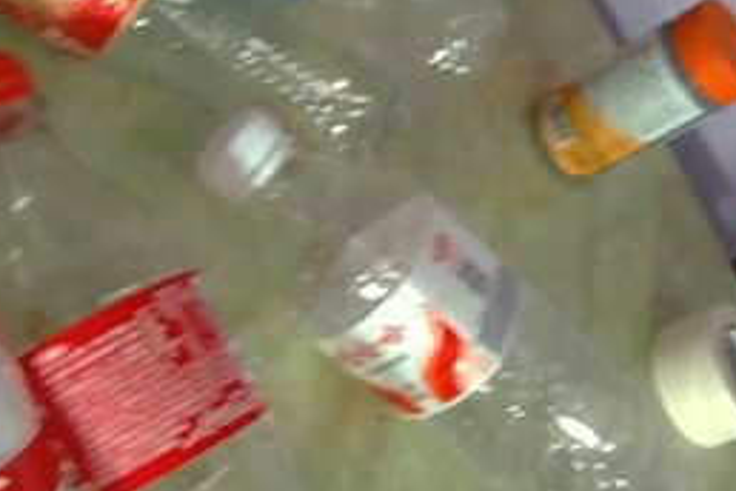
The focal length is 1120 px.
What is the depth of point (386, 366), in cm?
39.6
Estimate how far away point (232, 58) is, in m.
0.389
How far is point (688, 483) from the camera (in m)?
0.555
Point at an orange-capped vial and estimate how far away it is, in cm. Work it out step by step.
Location: (651, 92)
Edge pixels: (625, 52), (671, 137)
Size in pixels = √((671 − 625)² + (137 − 52)²) = 97 px
Real size ≈ 4.8 cm
Distance = focal length × real size ÷ size in pixels = 1120 × 4.8 ÷ 97 = 55.4 cm
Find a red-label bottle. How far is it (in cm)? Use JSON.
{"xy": [132, 392], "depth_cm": 28.8}
